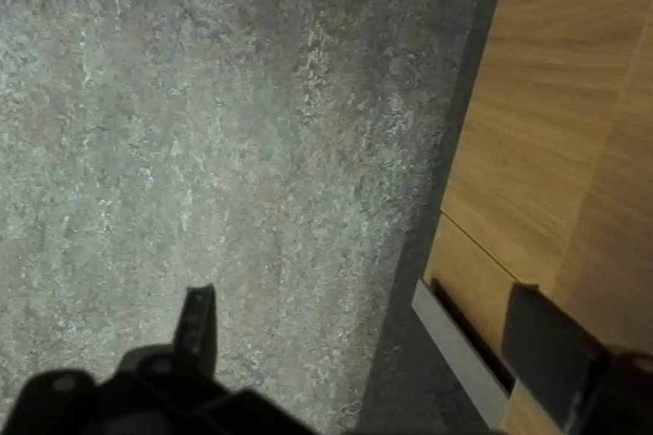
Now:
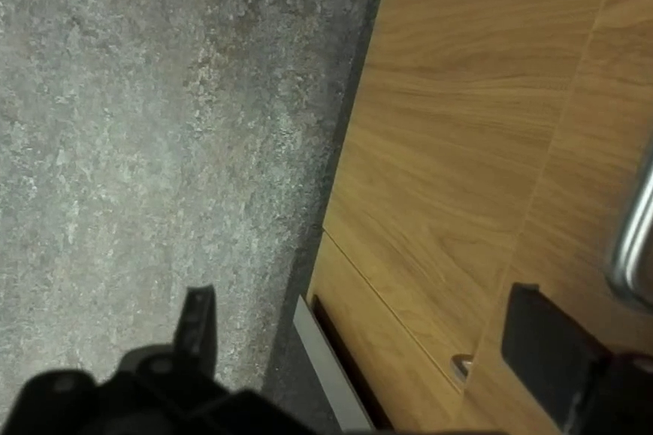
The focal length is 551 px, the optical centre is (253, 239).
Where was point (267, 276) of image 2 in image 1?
[377, 259]
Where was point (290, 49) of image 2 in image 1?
[402, 26]
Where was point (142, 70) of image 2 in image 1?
[252, 57]
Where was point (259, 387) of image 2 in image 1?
[365, 370]
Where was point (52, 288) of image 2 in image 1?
[168, 274]
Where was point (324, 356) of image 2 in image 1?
[455, 342]
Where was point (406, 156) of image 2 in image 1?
[550, 136]
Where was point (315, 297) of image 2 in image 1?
[434, 280]
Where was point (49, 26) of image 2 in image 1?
[163, 20]
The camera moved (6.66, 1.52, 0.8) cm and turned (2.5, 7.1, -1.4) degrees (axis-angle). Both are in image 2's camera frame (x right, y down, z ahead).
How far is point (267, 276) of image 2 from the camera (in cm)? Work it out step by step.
In image 1: (377, 259)
Lens distortion: small
With the camera's turn undone = (377, 259) rotated by (-2.5, -7.1, 1.4) degrees = (306, 285)
Shift in x = 306 - 267 = 39 px
Pixels from centre = 306 - 253 = 53 px
Depth = (focal length * move right - pixels from centre * move ahead) / shift = (551 * 6.66 - 53 * 0.8) / 39 = (3669.66 - 42.4) / 39 = 3627.26 / 39 = 93.0 cm
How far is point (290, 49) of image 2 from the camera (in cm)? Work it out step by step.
In image 1: (402, 26)
Lens distortion: small
With the camera's turn undone = (402, 26) rotated by (-2.5, -7.1, 1.4) degrees = (334, 61)
Shift in x = 334 - 290 = 44 px
Pixels from centre = 334 - 253 = 81 px
Depth = (focal length * move right - pixels from centre * move ahead) / shift = (551 * 6.66 - 81 * 0.8) / 44 = (3669.66 - 64.8) / 44 = 3604.86 / 44 = 81.9 cm
